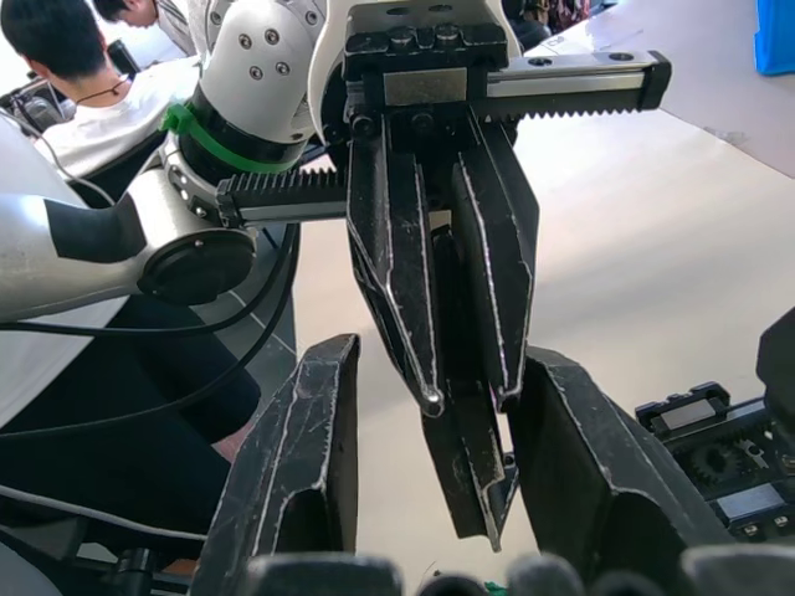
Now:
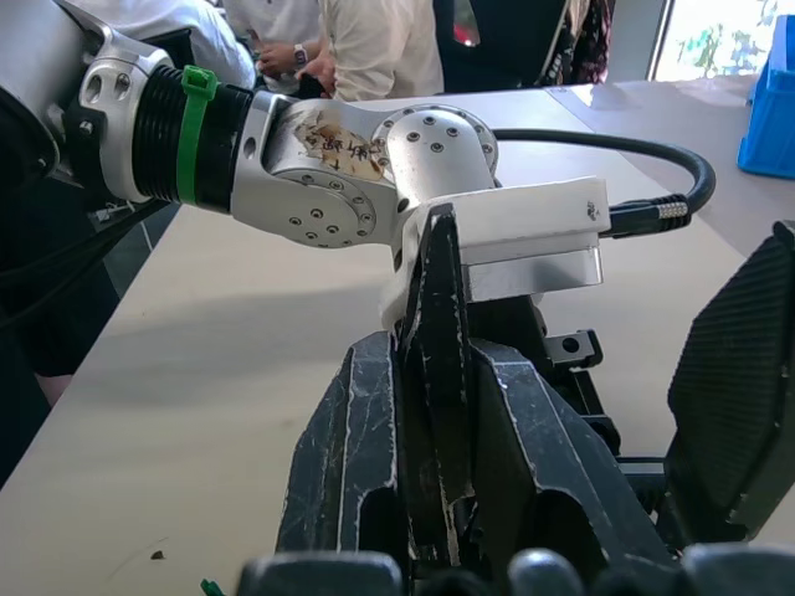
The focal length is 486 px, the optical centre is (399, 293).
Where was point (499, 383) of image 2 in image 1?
on the gripper
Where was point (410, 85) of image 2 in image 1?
hidden
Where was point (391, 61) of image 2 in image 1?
hidden
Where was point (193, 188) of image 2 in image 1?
moved
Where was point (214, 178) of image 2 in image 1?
moved
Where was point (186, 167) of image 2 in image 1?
moved
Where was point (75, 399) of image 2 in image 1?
hidden
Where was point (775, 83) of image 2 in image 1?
out of view
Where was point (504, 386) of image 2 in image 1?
on the gripper
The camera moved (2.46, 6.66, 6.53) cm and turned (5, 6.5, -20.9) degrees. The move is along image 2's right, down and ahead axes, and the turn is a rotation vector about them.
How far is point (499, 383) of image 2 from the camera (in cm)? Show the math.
In image 1: it moves with the camera, so can't triangulate
Depth by eye ≈ 7.4 cm
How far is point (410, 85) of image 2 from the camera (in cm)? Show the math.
In image 1: hidden, so can't triangulate
Depth by eye ≈ 114.4 cm
